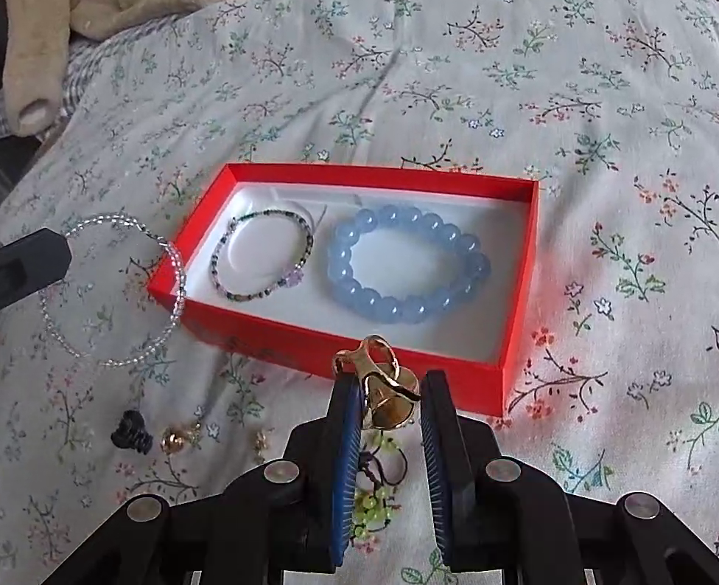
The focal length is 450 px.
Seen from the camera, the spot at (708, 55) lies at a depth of 10.5 inches.
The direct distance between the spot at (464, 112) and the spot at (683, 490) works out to 10.6 inches.
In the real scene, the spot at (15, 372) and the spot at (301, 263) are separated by 11.5 inches, point to point.
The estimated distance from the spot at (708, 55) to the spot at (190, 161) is 18.6 inches.
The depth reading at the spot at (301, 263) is 8.7 inches.
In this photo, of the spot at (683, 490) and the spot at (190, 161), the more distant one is the spot at (190, 161).
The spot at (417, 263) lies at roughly 8.0 inches from the camera.
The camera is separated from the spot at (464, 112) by 11.6 inches.
